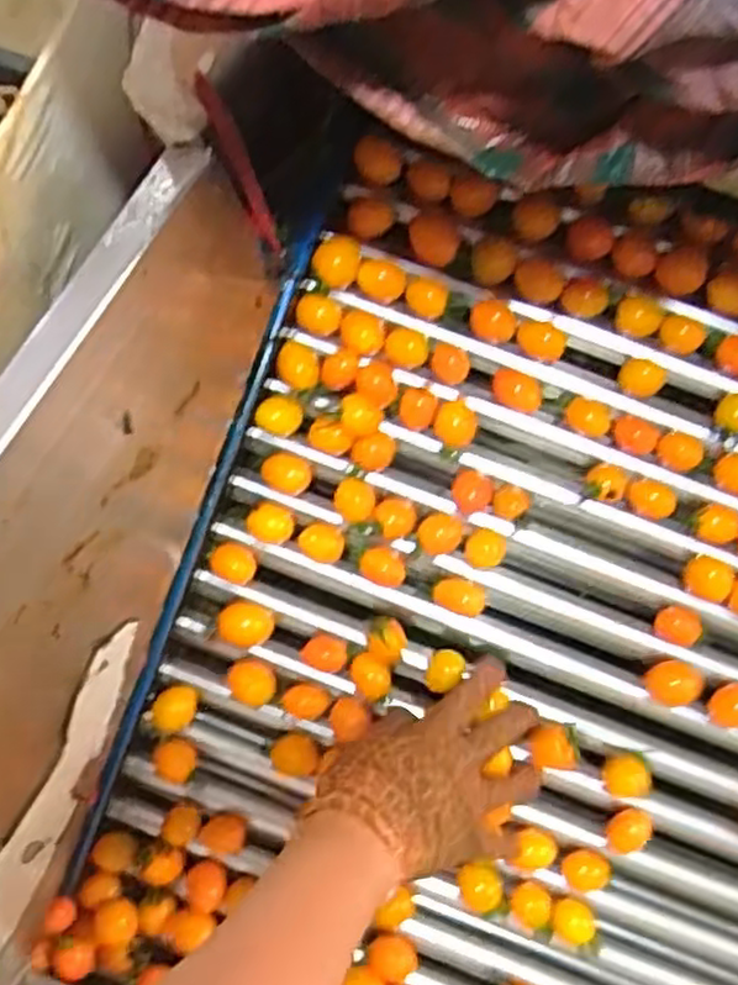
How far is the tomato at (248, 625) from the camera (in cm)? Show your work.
Edges: (216, 625), (274, 625)
Real size ≈ 3.6 cm
Apparent size = 274 - 216 = 58 px
Focal length ≈ 850 px
Depth = focal length · real size / apparent size = 850 · 3.6 / 58 = 52.8 cm
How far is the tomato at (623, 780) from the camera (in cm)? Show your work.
Edges: (601, 776), (651, 776)
Real size ≈ 3.0 cm
Apparent size = 651 - 601 = 50 px
Depth = focal length · real size / apparent size = 850 · 3.0 / 50 = 51.0 cm
